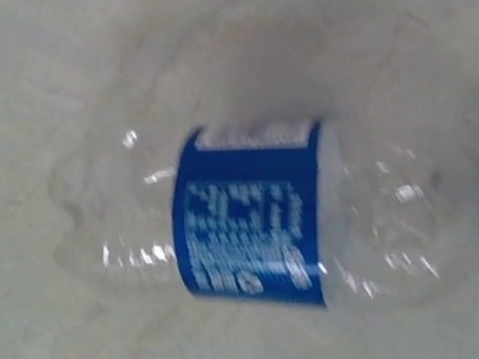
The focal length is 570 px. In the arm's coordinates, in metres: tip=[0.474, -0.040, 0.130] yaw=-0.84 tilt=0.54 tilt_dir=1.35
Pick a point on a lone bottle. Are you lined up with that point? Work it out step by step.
Lone bottle: at (297, 227)
Going straight down, the gripper lands at: (330, 248)
Error right in the image ≈ -0.009 m
Error up in the image ≈ 0.005 m
Image right, in the arm's axes = (cos(yaw), sin(yaw)) = (cos(-0.84), sin(-0.84)) = (0.667, -0.745)
Image up, in the arm's axes = (-sin(yaw), cos(yaw)) = (0.745, 0.667)
Move = error right · image right + error up · image up = -0.009 · (0.667, -0.745) + 0.005 · (0.745, 0.667) = (-0.002, 0.010) m
Target = tip + move = (0.474, -0.040) + (-0.002, 0.010) = (0.472, -0.030) m
Distance to move = √((-0.002)² + 0.010²) = 0.010 m
Lined up (within 0.02 m)? 0.010 < 0.02, so yes
